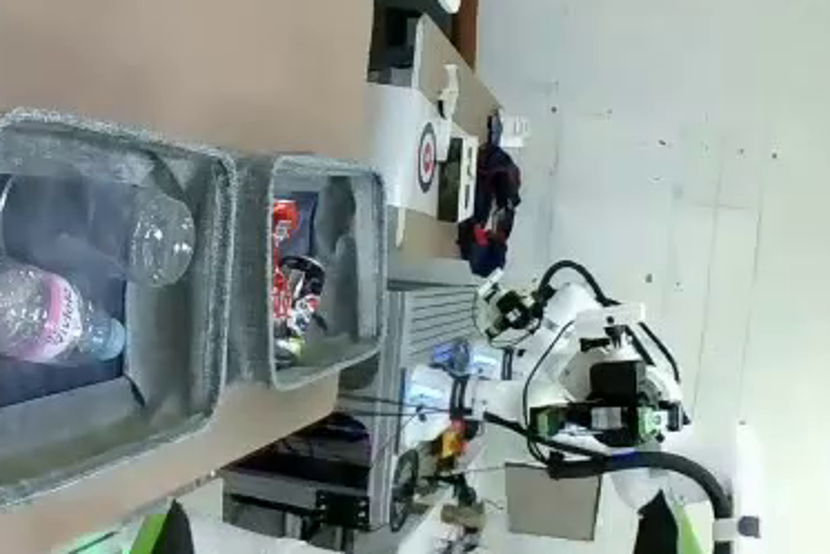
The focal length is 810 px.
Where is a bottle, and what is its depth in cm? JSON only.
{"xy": [34, 317], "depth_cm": 46.1}
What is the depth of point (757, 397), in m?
3.186
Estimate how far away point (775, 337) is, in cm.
315.0
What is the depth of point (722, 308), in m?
3.233
